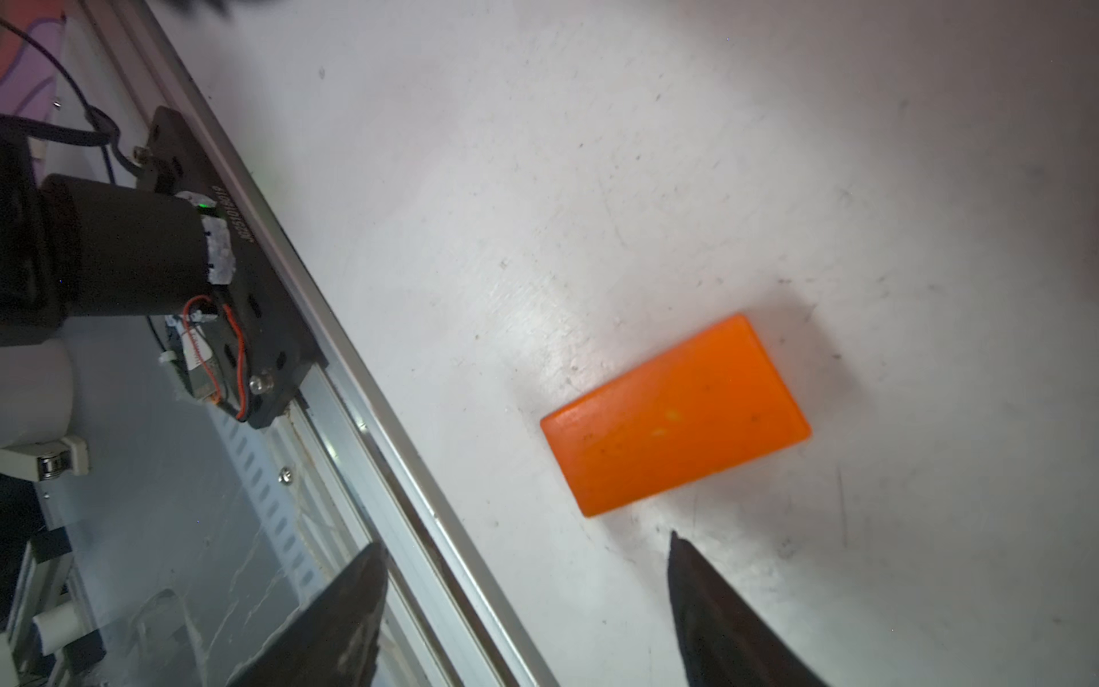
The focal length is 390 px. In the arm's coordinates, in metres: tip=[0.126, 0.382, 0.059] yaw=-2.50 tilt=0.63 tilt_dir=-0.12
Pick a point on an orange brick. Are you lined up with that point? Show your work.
Orange brick: at (673, 416)
Going straight down, the gripper lands at: (575, 516)
Error right in the picture ≈ 0.029 m
Error up in the picture ≈ 0.032 m
Picture right, in the arm's axes = (cos(yaw), sin(yaw)) = (cos(-2.50), sin(-2.50)) = (-0.801, -0.598)
Picture up, in the arm's axes = (-sin(yaw), cos(yaw)) = (0.598, -0.801)
Move = error right × picture right + error up × picture up = 0.029 × (-0.801, -0.598) + 0.032 × (0.598, -0.801) = (-0.004, -0.043) m
New position = tip + move = (0.126, 0.382) + (-0.004, -0.043) = (0.122, 0.339) m
Distance to move = √((-0.004)² + (-0.043)²) = 0.043 m
Lined up (within 0.02 m)? 0.043 ≥ 0.02, so no
